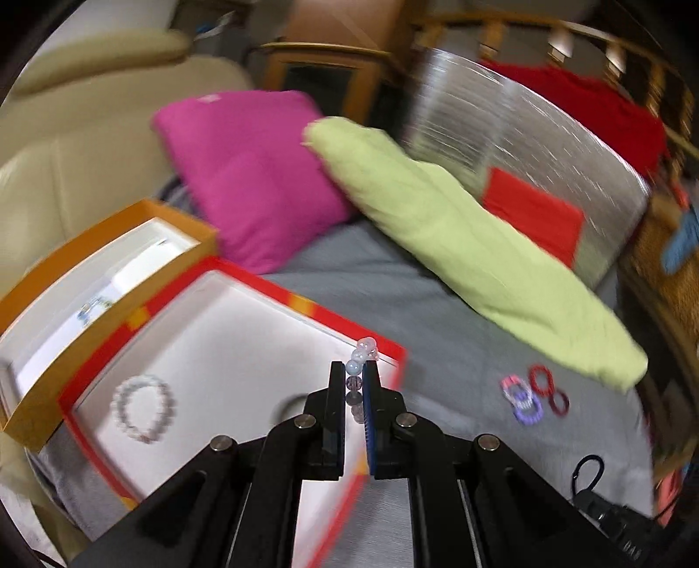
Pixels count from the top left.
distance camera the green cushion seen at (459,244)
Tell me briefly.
Approximately 37.6 centimetres.
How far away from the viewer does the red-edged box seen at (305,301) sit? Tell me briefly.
It's 28.5 centimetres away.
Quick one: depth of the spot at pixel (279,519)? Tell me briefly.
4.2 centimetres or so.
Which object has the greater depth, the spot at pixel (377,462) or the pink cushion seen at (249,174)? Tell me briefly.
Looks like the pink cushion seen at (249,174).
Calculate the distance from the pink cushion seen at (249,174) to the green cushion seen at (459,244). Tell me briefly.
My estimate is 32.4 centimetres.
